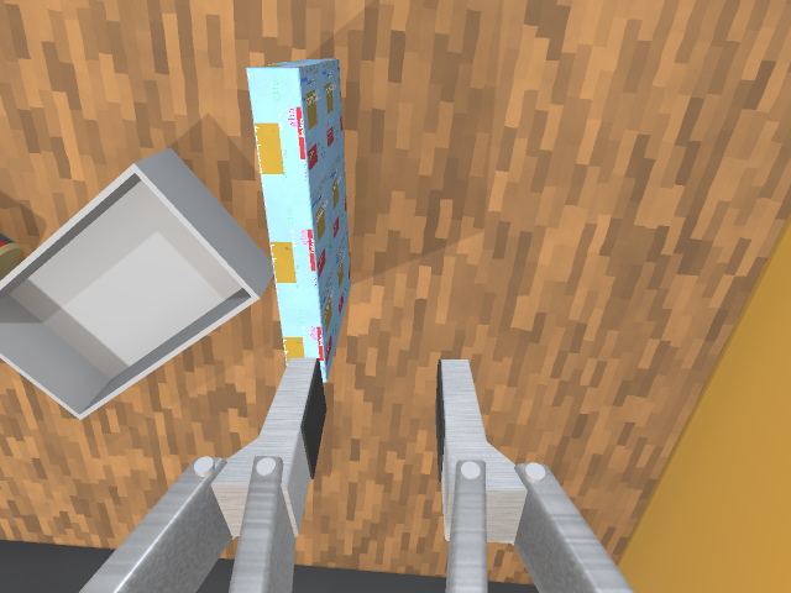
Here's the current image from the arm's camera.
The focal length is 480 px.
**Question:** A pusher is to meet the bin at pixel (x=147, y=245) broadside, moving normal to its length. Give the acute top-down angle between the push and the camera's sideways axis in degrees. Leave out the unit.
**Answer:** 51

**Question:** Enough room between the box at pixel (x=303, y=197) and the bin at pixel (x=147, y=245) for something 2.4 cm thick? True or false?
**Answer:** True

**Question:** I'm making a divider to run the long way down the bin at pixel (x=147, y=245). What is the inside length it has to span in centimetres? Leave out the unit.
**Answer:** 27.6

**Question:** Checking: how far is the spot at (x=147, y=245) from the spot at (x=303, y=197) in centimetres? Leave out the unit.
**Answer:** 29.6

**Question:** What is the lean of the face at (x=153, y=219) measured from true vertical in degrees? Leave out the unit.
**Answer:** 90

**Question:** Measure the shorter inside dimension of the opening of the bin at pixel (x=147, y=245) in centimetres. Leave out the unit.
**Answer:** 15.0

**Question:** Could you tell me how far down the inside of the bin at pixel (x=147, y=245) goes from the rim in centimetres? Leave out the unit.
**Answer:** 6.6

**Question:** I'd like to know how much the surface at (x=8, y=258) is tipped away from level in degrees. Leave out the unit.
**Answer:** 90

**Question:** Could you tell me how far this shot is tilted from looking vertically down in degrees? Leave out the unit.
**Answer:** 28

